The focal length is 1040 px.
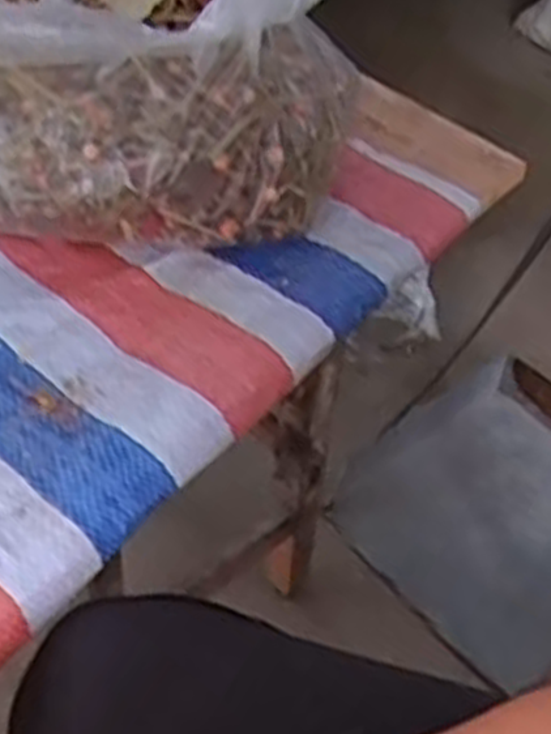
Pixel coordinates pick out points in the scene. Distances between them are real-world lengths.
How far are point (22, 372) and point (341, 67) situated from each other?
1.002 ft

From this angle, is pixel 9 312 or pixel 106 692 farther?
pixel 9 312

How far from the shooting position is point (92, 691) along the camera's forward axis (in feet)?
1.618

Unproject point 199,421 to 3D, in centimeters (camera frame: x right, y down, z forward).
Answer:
(-4.3, 2.9, 58.3)

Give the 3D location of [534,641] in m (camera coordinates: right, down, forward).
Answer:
(0.251, 0.263, 1.052)

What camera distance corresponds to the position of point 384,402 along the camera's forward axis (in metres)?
1.258

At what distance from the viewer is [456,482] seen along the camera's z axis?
1.128 meters

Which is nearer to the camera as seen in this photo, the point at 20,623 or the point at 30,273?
the point at 20,623

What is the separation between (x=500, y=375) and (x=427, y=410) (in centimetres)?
11.1

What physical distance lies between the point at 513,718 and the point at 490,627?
690 mm

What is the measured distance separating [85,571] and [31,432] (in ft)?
0.297

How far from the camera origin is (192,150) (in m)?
0.622

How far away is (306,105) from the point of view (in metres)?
0.679

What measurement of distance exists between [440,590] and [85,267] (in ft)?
1.890

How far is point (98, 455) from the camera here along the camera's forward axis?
0.564 meters

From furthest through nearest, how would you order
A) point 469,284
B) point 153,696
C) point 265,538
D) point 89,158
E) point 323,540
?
point 469,284 → point 323,540 → point 265,538 → point 89,158 → point 153,696

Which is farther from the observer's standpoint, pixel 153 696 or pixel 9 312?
pixel 9 312

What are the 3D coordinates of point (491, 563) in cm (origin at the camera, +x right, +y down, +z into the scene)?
(22.0, 19.8, 109.6)

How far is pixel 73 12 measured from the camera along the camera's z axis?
598mm

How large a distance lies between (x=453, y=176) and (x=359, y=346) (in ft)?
1.698

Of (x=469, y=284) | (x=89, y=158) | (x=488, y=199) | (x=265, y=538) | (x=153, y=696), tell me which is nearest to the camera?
(x=153, y=696)

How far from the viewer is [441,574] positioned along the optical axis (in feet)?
3.558

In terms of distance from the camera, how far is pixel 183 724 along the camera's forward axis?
46.6cm
